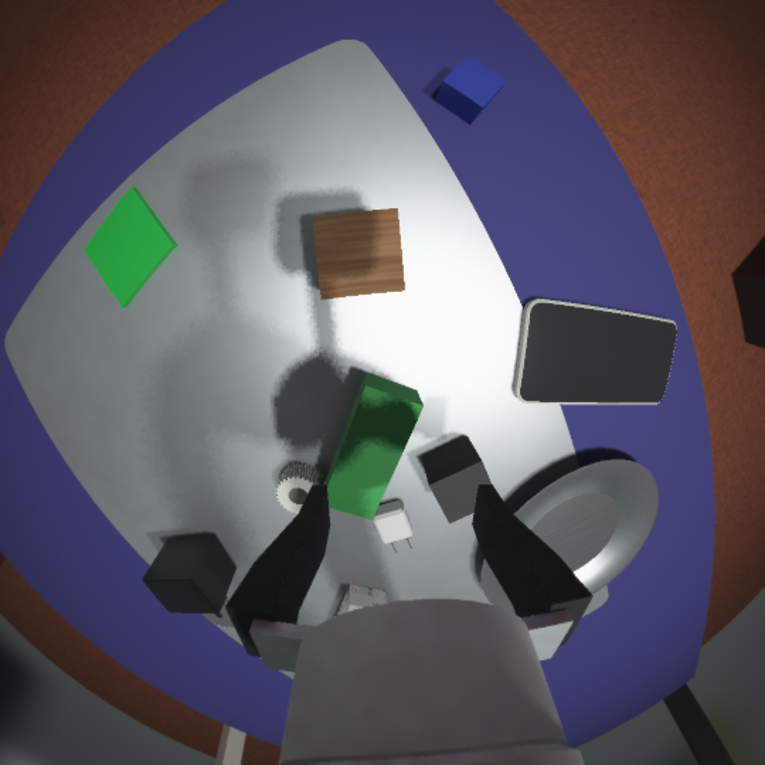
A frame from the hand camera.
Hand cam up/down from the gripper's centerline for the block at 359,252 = Up
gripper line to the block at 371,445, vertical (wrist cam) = 0.3 cm up
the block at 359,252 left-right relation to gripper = Left
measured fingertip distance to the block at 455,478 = 6.7 cm
